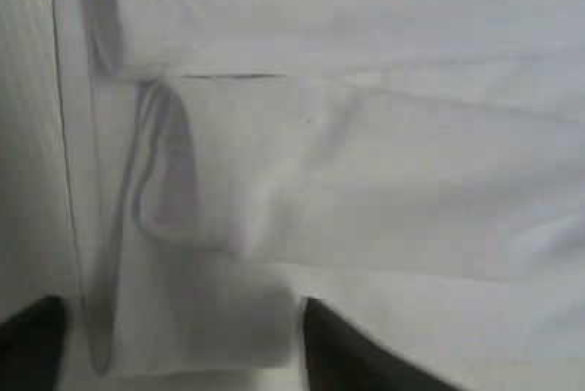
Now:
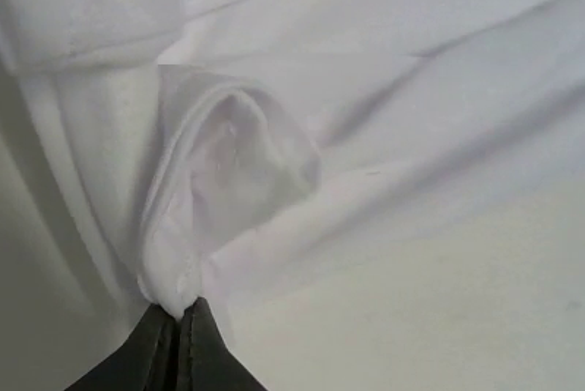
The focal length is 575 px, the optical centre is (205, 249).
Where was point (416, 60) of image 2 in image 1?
out of view
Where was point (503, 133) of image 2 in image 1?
out of view
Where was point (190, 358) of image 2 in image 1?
on the gripper
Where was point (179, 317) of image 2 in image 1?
on the gripper
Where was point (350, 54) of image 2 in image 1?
out of view
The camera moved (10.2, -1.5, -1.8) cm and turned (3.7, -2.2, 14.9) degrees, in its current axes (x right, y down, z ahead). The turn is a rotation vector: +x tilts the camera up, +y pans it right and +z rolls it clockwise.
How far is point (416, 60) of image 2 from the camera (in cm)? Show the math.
Same point in image 1: out of view, so can't triangulate
Estimated depth: about 18.8 cm
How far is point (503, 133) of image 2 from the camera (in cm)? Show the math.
Same point in image 1: out of view, so can't triangulate
Estimated depth: about 19.8 cm
